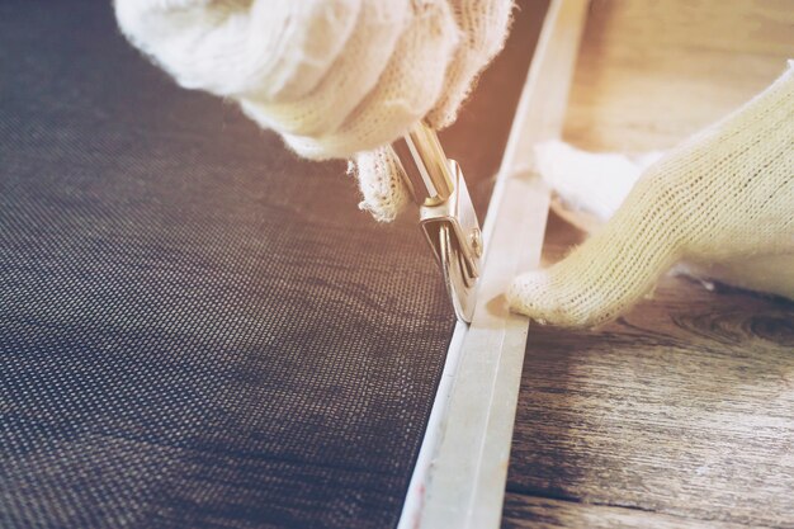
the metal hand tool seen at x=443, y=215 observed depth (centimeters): 41.5
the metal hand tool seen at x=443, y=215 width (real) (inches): 0.8
